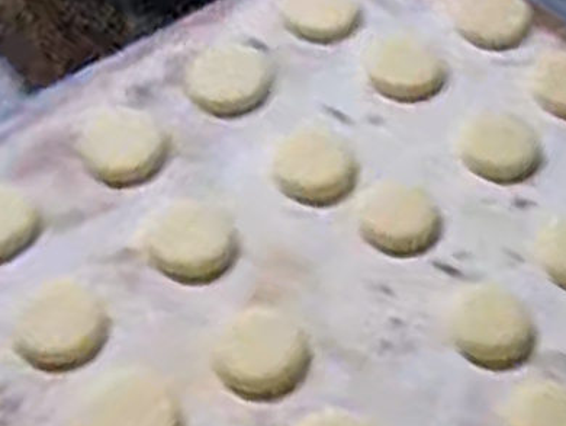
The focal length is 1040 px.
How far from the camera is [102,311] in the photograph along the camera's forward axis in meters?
0.60

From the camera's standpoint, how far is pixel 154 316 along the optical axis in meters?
0.60

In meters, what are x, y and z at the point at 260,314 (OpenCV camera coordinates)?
(-0.012, 0.058, 0.603)

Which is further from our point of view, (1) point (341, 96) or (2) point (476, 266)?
(1) point (341, 96)

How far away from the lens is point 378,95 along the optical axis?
2.265 ft

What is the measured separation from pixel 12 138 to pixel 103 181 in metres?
0.07

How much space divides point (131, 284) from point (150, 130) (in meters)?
0.11

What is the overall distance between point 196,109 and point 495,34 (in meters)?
0.22

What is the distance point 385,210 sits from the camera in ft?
2.10

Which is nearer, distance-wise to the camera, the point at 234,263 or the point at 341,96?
the point at 234,263

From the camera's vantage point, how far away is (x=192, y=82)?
2.265 ft

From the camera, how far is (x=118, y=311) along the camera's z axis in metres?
0.60

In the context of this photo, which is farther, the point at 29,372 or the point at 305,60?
the point at 305,60

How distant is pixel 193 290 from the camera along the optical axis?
61.4 cm

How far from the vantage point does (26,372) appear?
23.03 inches

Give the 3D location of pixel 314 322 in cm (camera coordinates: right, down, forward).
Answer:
(1.8, 6.2, 60.0)

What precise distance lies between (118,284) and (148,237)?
3.6cm

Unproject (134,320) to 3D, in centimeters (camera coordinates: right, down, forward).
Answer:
(-8.3, 6.0, 59.9)

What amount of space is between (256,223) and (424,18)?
0.669ft

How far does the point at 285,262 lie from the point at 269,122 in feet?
0.35

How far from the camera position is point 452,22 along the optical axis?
0.72 m
